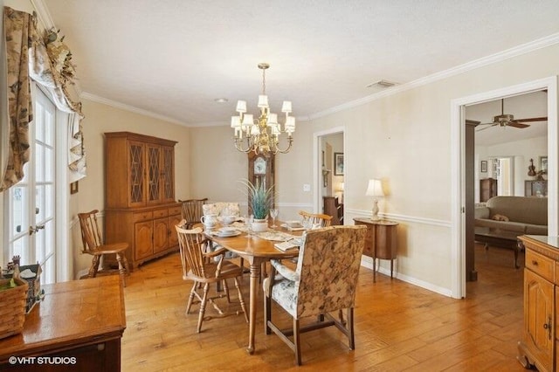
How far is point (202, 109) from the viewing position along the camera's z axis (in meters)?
5.19

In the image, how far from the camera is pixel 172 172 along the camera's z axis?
5457 mm

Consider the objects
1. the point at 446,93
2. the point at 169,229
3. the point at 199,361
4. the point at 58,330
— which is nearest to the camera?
the point at 58,330

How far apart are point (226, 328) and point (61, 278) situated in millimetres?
1914

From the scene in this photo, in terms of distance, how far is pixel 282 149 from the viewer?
20.2 ft

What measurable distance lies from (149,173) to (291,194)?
8.52 ft

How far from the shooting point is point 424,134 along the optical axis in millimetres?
3752

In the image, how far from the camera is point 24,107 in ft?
4.71

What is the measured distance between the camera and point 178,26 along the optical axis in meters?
2.38

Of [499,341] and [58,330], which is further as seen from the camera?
[499,341]

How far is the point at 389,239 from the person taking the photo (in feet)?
12.8

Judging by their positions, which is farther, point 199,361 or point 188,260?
point 188,260

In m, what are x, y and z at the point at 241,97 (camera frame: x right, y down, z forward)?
(-0.55, -1.28, 4.46)

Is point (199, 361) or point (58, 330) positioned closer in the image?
point (58, 330)

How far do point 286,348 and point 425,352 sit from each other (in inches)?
41.3

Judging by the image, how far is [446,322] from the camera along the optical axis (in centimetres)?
281

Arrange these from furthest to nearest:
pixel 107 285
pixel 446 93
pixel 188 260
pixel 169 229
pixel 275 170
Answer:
pixel 275 170
pixel 169 229
pixel 446 93
pixel 188 260
pixel 107 285

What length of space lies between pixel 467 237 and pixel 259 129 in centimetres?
292

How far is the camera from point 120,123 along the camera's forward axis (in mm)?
4844

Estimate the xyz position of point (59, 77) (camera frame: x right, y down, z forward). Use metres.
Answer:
(-1.50, -0.74, 2.11)

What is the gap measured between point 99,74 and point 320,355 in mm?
3632

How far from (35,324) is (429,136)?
387 cm

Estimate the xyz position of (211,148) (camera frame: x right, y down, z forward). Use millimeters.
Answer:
(-1405, -788, 6406)
